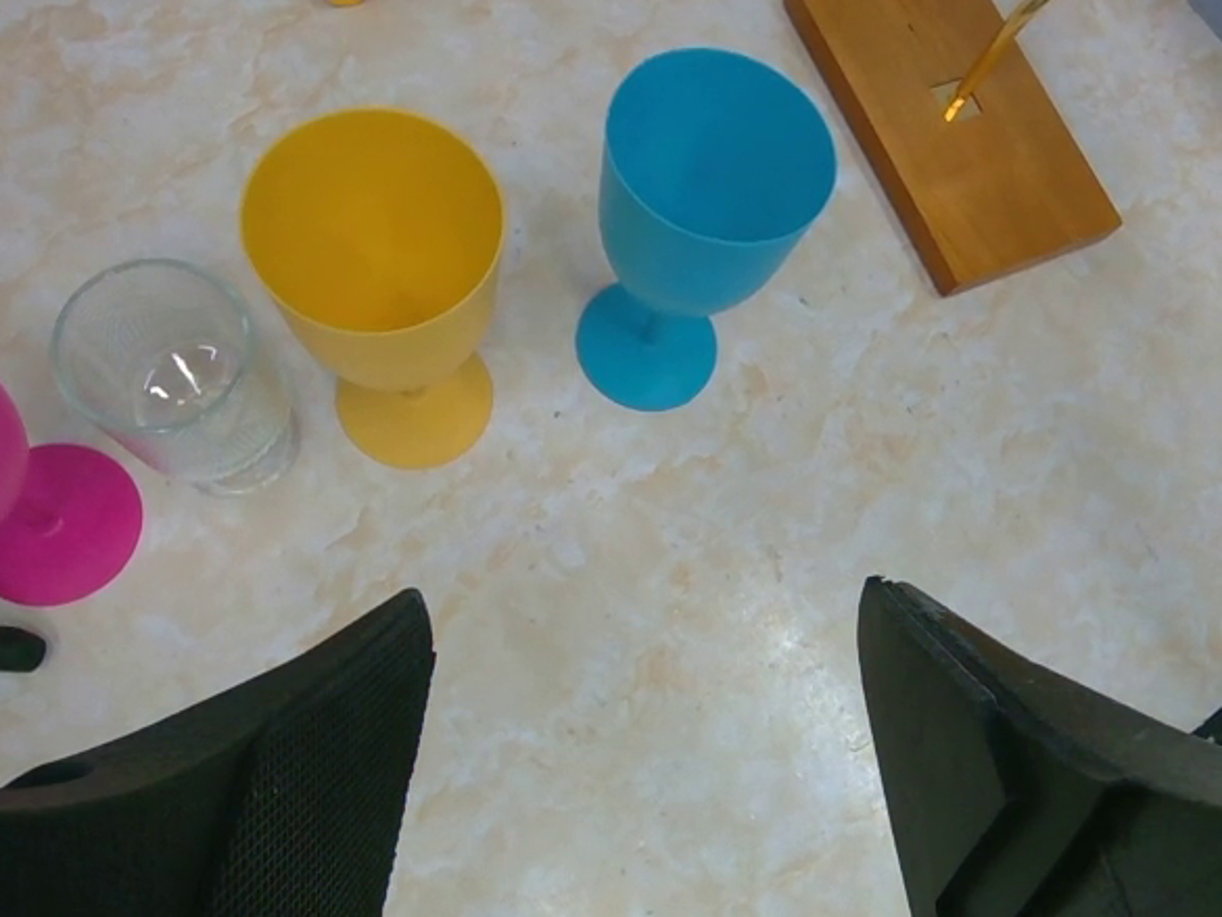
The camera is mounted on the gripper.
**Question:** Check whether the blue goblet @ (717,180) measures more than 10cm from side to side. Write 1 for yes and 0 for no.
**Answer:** 0

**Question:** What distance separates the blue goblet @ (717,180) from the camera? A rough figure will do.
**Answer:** The depth of the blue goblet @ (717,180) is 38cm.

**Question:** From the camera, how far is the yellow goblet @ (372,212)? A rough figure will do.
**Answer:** The distance between the lens and the yellow goblet @ (372,212) is 34cm.

